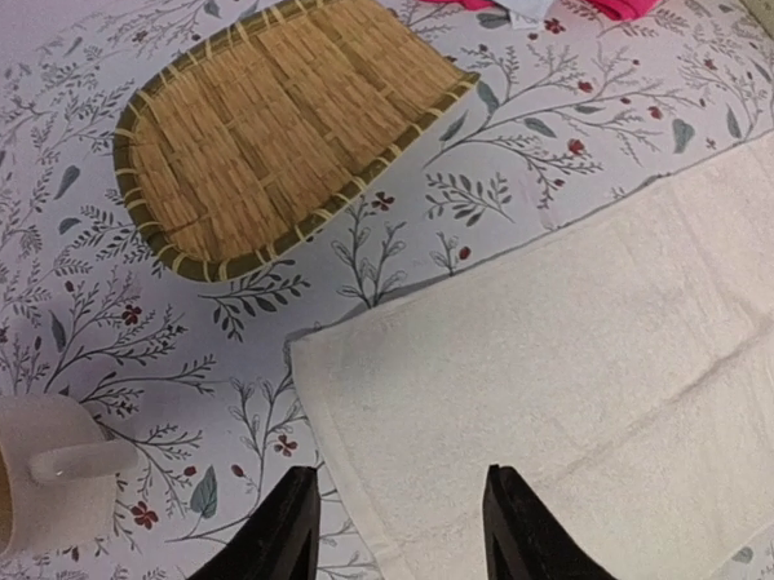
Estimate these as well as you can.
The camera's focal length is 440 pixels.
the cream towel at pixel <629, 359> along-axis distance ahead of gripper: 11.6 cm
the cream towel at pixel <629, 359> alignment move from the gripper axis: Right by 12.9 cm / down by 5.8 cm
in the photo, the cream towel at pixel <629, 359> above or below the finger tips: Above
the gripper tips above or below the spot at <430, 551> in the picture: Above
